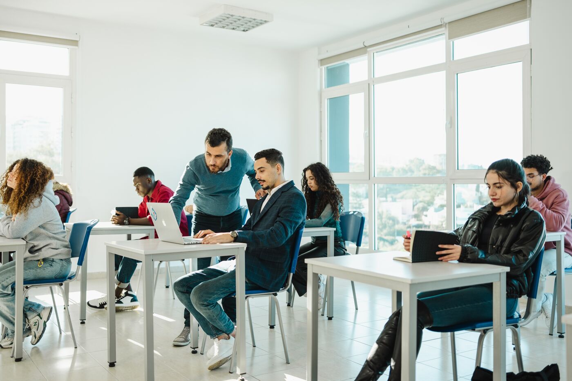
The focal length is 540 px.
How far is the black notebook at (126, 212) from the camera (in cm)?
439.5
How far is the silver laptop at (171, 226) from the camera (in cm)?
280.7
